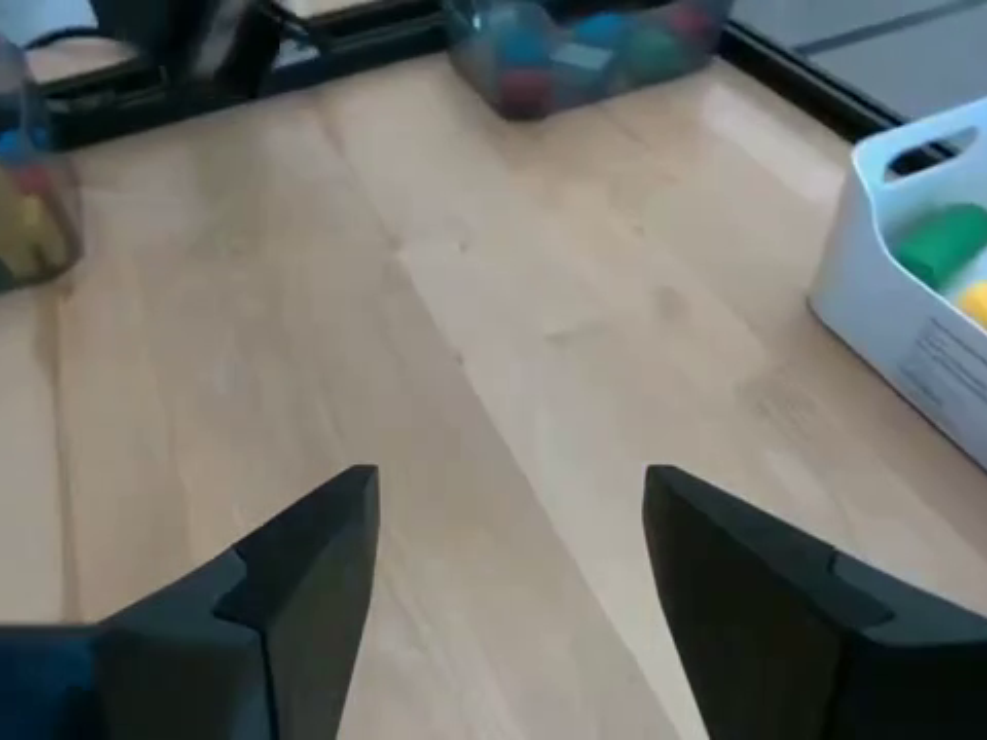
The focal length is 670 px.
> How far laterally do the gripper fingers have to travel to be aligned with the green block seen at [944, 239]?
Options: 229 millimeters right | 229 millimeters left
229 millimeters right
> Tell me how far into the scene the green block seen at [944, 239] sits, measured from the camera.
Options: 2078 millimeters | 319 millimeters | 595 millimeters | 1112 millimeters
319 millimeters
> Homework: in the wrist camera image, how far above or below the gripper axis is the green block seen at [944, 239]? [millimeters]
5 millimeters up.
